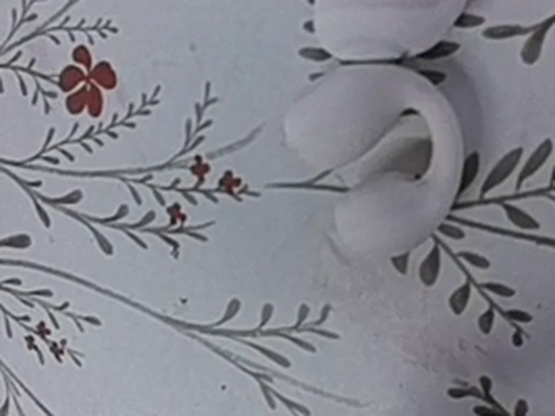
Does point [67, 277] or point [183, 132] sit farther from the camera? Answer: point [67, 277]
How much distance separates the camera from point [98, 294]? Round it. Answer: 14 centimetres
Next, the distance between point [183, 132] and point [98, 294]. Round it. Answer: 4 centimetres
Give the depth of point [275, 78] relative to the camera. Round it. Answer: 11 centimetres
Depth-wise, which is further back, point [44, 138] or point [385, 283]? Answer: point [44, 138]
Range to point [252, 234]? Round it. Answer: 12 centimetres
Report the point-to-point distance between point [275, 78] and point [67, 277]. Round it. Answer: 6 centimetres
